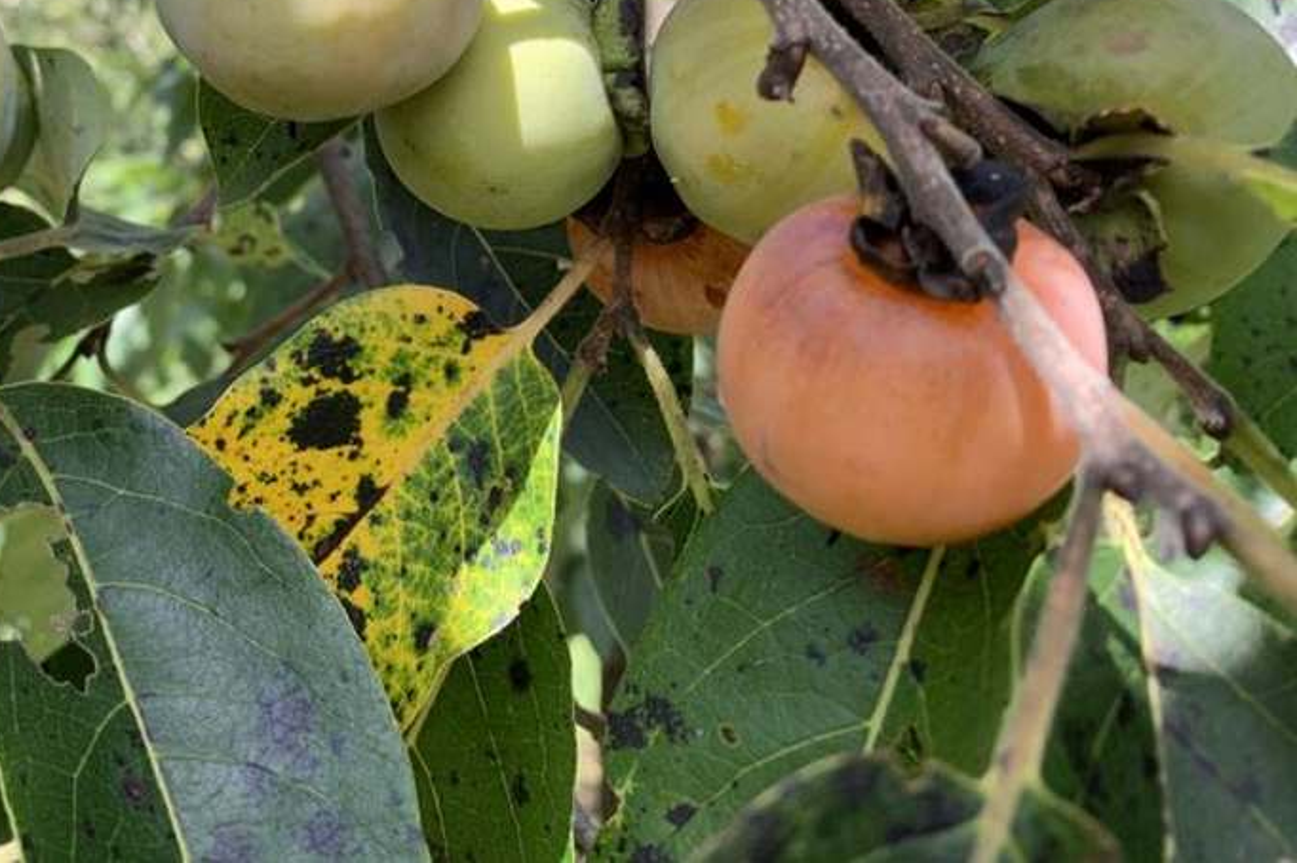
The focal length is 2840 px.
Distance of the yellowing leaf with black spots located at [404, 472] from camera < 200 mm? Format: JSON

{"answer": false}

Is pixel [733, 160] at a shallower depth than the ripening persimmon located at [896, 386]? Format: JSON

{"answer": false}

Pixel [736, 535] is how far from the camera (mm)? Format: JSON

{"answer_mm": 482}

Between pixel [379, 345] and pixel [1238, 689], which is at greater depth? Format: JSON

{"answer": "pixel [379, 345]"}

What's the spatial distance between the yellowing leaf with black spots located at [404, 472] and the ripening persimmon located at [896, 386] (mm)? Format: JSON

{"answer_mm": 122}

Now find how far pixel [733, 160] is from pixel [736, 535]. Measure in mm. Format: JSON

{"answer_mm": 64}

